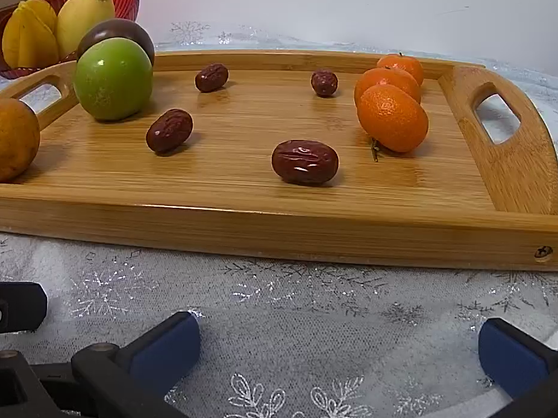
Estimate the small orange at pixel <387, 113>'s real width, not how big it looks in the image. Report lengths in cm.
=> roughly 3.0 cm
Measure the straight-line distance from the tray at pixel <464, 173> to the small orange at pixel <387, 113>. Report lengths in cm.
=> roughly 5.3 cm
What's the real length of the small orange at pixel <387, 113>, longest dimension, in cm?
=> roughly 4.2 cm
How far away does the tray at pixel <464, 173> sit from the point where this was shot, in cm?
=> roughly 23.8 cm
